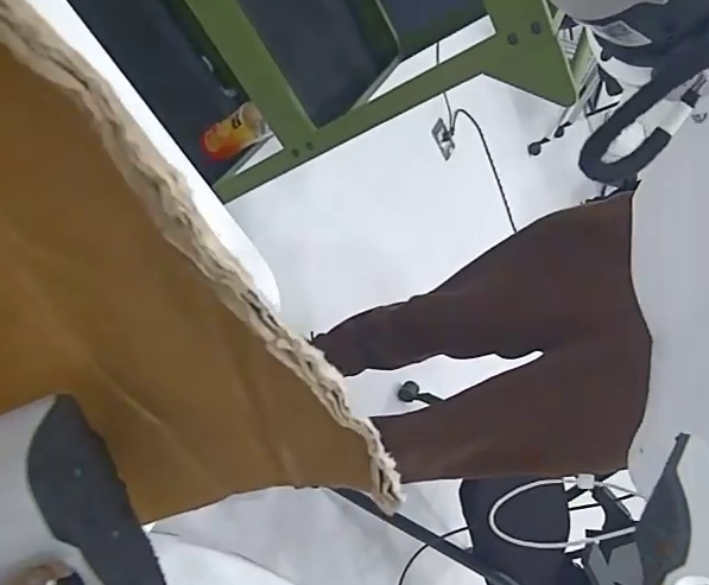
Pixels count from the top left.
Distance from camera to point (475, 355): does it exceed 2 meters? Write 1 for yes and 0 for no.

0

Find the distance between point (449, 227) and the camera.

around 2.104 meters

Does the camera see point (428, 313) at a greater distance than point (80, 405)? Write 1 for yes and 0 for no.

1

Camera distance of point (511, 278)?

around 0.886 meters

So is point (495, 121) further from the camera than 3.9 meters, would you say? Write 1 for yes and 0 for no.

0

